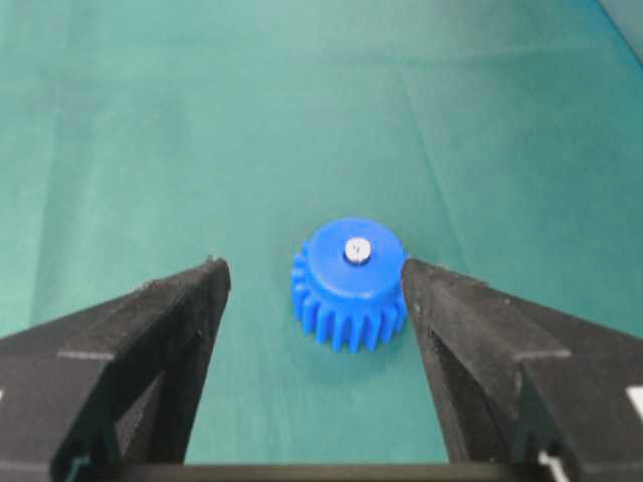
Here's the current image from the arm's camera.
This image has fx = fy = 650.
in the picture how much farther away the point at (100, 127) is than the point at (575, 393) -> 354 millimeters.
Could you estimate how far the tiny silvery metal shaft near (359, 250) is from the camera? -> 322 millimeters.
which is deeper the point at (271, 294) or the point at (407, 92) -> The point at (407, 92).
